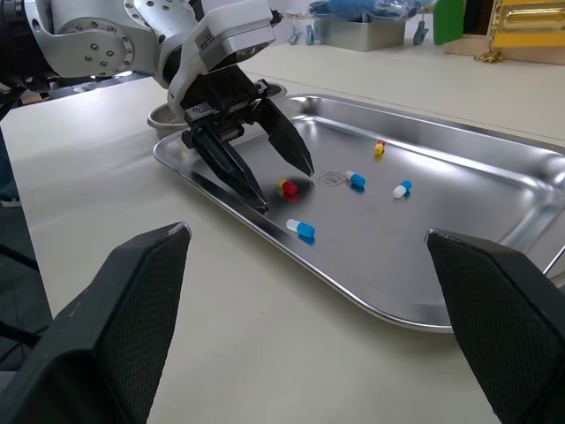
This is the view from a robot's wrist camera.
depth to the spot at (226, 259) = 21.4cm
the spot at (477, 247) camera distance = 7.9cm
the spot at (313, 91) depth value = 50.5cm
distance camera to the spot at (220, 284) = 19.7cm
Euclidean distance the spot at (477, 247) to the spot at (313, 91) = 46.5cm
